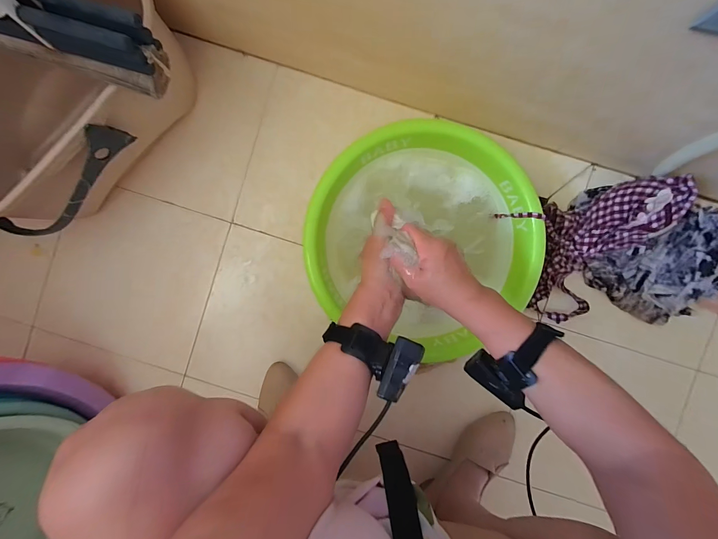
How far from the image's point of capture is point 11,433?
0.51 meters

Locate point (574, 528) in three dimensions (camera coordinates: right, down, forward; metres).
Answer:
(0.228, 0.274, 0.336)

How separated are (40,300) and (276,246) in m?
0.47

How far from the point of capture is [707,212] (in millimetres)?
500

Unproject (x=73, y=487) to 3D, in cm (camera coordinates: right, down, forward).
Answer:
(-19.1, 14.5, 21.3)

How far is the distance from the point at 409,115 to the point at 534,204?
11.06 inches

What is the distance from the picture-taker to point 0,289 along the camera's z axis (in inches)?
23.68

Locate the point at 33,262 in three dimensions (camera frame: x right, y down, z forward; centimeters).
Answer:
(-61.1, -1.3, 59.7)

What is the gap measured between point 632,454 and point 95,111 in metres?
0.68

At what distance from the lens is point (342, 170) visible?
46.6cm

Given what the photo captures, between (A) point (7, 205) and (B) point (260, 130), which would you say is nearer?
(A) point (7, 205)

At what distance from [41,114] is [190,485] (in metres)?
0.69

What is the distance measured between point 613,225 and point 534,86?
9.92 inches

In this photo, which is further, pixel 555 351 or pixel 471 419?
pixel 471 419

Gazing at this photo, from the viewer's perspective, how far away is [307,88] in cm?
57.5

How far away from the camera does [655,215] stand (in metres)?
0.46

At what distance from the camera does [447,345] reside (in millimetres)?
489

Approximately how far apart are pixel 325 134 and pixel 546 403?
1.718 feet

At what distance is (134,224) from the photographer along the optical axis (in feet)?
2.02

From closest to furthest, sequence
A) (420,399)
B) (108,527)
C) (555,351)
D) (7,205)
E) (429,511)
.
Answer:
(108,527), (555,351), (429,511), (7,205), (420,399)

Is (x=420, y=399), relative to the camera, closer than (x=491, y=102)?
No

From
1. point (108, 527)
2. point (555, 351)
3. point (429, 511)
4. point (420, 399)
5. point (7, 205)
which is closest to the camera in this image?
point (108, 527)

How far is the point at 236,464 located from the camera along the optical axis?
268 mm
